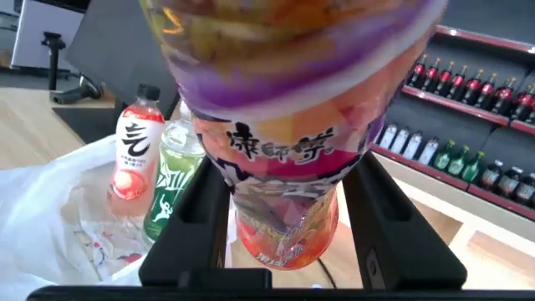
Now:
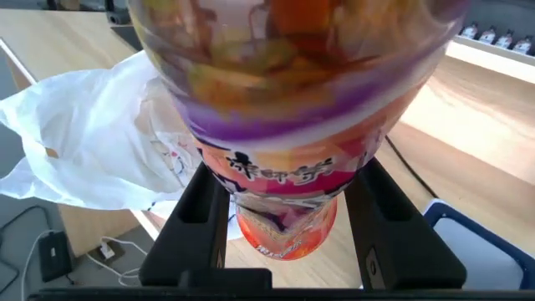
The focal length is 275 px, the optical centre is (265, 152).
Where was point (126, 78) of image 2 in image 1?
[60, 171]
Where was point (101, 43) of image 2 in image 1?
[39, 124]
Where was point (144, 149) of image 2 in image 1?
[65, 240]
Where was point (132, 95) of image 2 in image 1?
[63, 186]
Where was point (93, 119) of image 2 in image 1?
[16, 212]
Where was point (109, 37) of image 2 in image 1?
[49, 118]
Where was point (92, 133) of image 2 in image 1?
[12, 227]
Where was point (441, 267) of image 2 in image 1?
on the gripper
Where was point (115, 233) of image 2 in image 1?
out of view
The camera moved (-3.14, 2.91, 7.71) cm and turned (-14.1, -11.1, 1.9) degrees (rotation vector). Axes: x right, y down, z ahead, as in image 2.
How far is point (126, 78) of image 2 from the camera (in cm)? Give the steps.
Match in image 1: (60, 171)
Lens distortion: small
Without the rotation = (60, 171) rotated by (14.1, 11.1, -1.9) degrees = (131, 110)
Disparity in y = 110 - 78 = 32 px
Pixels from centre = 110 - 152 = -42 px
Depth = (focal length * move down - pixels from centre * move ahead) / disparity = (275 * 2.91 - (-42) * 7.71) / 32 = (800.25 - (-323.82)) / 32 = 1124.07 / 32 = 35.1 cm
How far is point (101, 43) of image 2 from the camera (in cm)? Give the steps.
Match in image 1: (39, 124)
Lens distortion: small
Without the rotation = (39, 124) rotated by (14.1, 11.1, -1.9) degrees = (107, 67)
Disparity in y = 67 - 43 = 24 px
Pixels from centre = 67 - 152 = -85 px
Depth = (focal length * move down - pixels from centre * move ahead) / disparity = (275 * 2.91 - (-85) * 7.71) / 24 = (800.25 - (-655.35)) / 24 = 1455.6 / 24 = 60.6 cm
